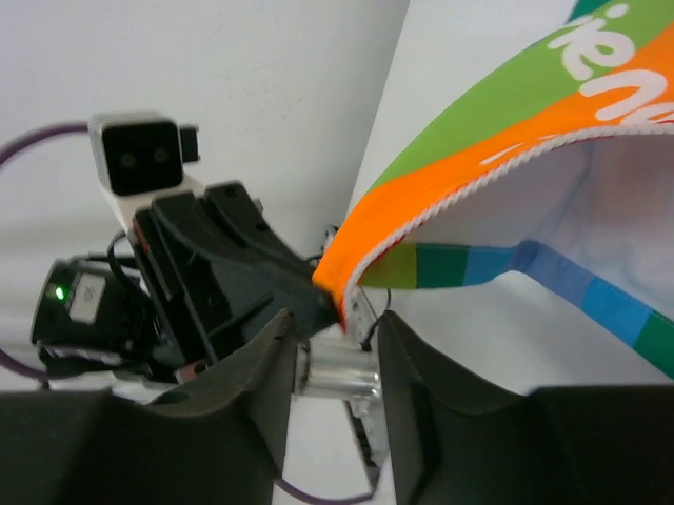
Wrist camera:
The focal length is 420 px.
<question>In the actual world, pixel column 172, row 241 is how far from pixel column 53, row 144, in cm?</question>
<answer>~54.9 centimetres.</answer>
<question>which is nearer, pixel column 53, row 144 or pixel column 61, row 303</question>
<answer>Pixel column 61, row 303.</answer>
<question>Is pixel column 316, row 46 nearer to the camera than pixel column 291, row 349, or the other way round?</question>
<answer>Pixel column 291, row 349.</answer>
<question>At what distance from the camera does pixel column 231, row 287 appear, in cm?</question>
<answer>~21.0 centimetres.</answer>
<question>Please report the distance between the lens and pixel column 172, row 241. [cm]</question>
<answer>~22.3 centimetres.</answer>
